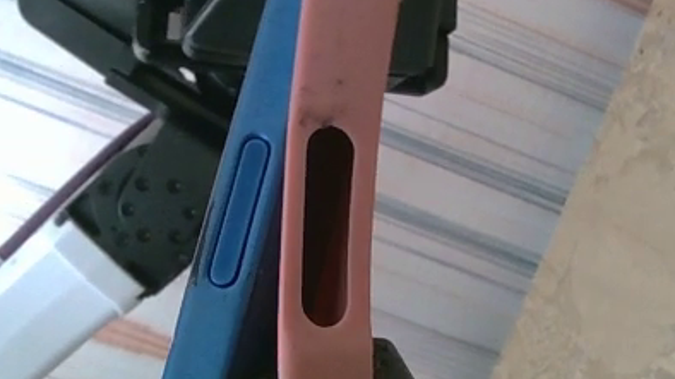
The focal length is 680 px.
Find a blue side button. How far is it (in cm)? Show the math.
Position in the image: (247, 182)
Edges: (219, 285), (258, 139)
Size in pixels = sqrt((258 - 219)^2 + (285 - 139)^2) = 151 px
True size: about 1.9 cm
Distance = focal length * true size / size in pixels = 680 * 1.9 / 151 = 8.6 cm
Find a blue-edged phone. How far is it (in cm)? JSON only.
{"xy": [223, 338], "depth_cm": 8.4}
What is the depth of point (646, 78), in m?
0.58
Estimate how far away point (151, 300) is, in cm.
71.1
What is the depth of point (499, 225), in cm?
71.3
